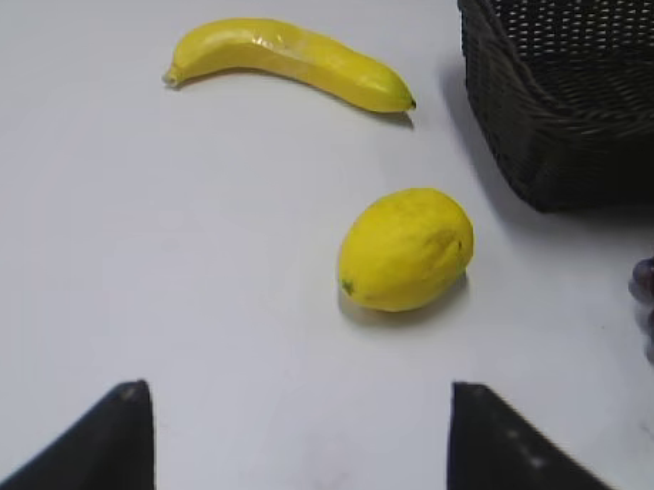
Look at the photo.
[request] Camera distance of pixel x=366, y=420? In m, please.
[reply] That's 0.392 metres.
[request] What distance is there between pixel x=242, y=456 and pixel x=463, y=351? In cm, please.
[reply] 14.5 centimetres
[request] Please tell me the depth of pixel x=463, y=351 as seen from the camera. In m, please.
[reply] Looks like 0.424 metres.
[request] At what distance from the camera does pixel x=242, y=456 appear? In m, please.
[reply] 0.374 metres, roughly.
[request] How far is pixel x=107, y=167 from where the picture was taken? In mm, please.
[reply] It's roughly 507 millimetres from the lens.
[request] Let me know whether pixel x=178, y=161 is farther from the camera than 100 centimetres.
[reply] No.
